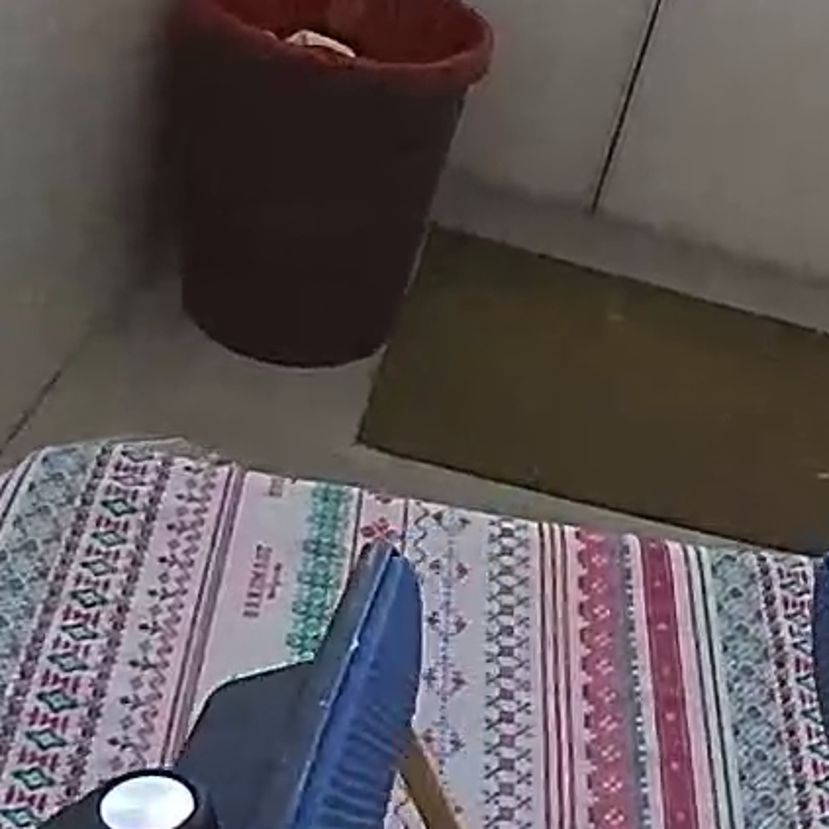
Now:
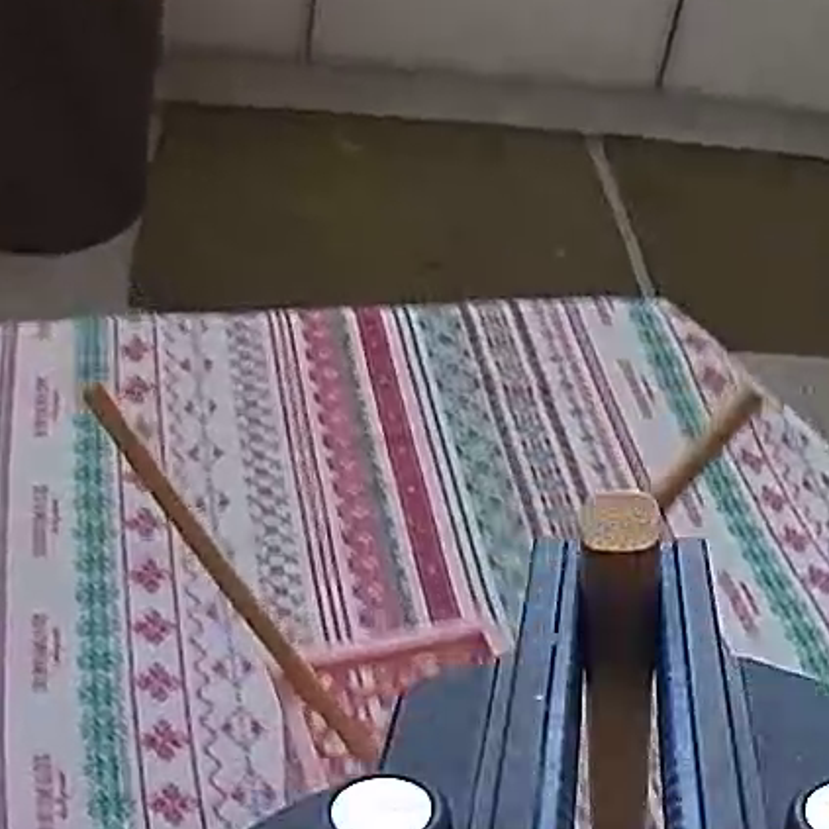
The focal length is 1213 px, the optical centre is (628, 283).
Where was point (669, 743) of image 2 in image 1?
on the gripper
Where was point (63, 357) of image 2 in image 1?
[292, 526]
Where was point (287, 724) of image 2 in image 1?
out of view
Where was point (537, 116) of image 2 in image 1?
[820, 319]
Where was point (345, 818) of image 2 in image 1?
on the gripper
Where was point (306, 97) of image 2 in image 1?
[583, 252]
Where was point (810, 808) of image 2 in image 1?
on the gripper
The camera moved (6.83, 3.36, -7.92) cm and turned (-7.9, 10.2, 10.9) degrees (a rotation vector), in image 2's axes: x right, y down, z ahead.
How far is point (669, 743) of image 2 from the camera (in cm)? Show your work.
In image 1: it moves with the camera, so can't triangulate
Estimated depth ~ 9.0 cm
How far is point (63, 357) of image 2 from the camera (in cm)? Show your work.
In image 1: (292, 526)
Lens distortion: too large to triangulate
Estimated depth ~ 57.4 cm
